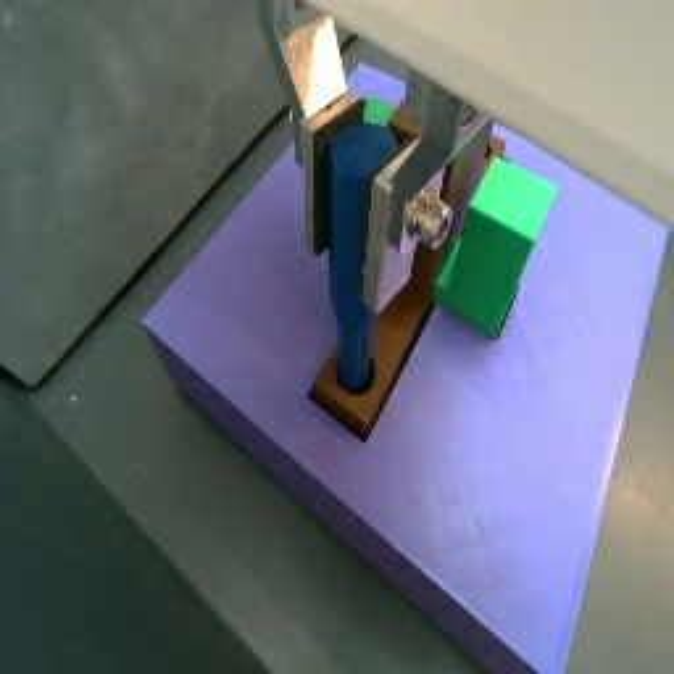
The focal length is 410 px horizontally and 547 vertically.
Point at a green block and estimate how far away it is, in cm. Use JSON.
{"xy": [509, 209], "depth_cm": 17.7}
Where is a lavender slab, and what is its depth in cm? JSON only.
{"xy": [477, 491], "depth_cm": 18.1}
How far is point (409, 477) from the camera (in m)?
0.18
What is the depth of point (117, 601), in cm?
16.6
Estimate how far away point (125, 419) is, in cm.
26.2
